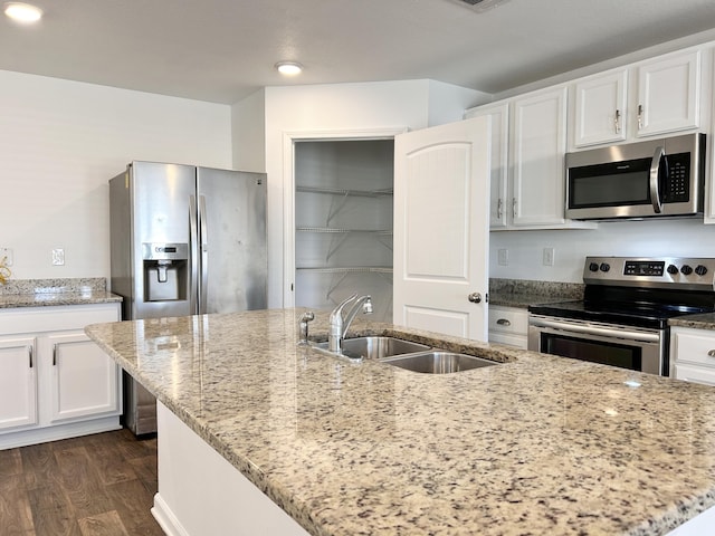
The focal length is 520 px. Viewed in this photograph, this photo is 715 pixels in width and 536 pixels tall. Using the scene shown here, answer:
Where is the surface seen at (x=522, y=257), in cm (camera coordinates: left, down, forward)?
(-117, -8, 371)

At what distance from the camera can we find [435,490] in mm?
666

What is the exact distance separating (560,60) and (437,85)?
0.79m

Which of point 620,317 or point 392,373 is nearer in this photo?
point 392,373

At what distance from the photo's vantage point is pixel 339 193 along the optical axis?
4.73 meters

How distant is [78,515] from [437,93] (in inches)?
126

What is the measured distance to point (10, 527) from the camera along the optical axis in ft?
7.41

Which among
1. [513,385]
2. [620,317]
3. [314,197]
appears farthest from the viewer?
[314,197]

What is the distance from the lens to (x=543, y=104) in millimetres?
3158

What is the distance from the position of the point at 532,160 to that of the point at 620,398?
2.40m

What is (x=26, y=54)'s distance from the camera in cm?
312

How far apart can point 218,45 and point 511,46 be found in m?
1.66

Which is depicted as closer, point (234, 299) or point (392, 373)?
point (392, 373)

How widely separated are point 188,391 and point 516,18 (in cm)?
241

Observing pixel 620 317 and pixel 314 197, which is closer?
pixel 620 317

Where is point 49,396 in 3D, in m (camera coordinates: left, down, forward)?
(1.87, 0.78, 3.17)

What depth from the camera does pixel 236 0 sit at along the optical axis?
242 cm

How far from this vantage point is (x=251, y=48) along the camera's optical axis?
3.01 metres

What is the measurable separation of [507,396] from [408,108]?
2827 mm

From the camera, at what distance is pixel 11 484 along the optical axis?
266 cm

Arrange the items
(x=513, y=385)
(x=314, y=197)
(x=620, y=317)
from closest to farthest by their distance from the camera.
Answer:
(x=513, y=385) < (x=620, y=317) < (x=314, y=197)

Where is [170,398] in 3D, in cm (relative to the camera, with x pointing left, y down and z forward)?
(39, 27, 110)

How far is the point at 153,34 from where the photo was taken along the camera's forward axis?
2811 millimetres
